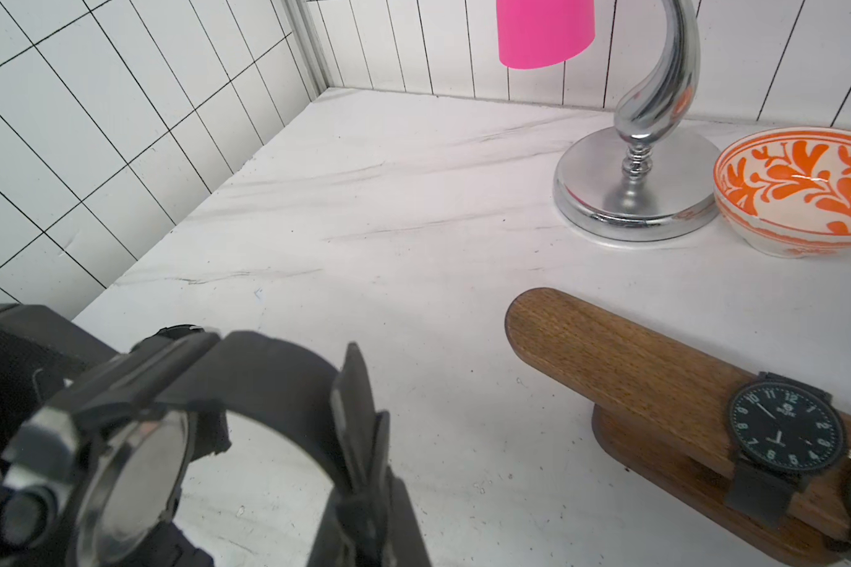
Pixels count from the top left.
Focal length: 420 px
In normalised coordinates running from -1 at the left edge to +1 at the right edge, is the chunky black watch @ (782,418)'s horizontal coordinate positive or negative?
positive

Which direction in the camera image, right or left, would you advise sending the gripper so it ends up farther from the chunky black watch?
left

